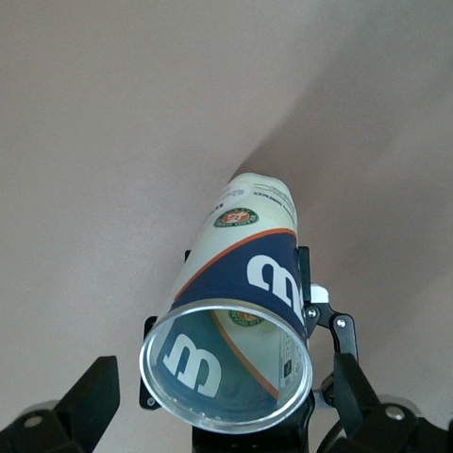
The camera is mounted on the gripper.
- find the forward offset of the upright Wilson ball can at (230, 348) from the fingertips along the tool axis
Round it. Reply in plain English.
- Along the gripper's pointing direction, the upright Wilson ball can at (230, 348) lies ahead of the fingertips by 5 centimetres.
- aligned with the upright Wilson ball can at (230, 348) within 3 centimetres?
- yes
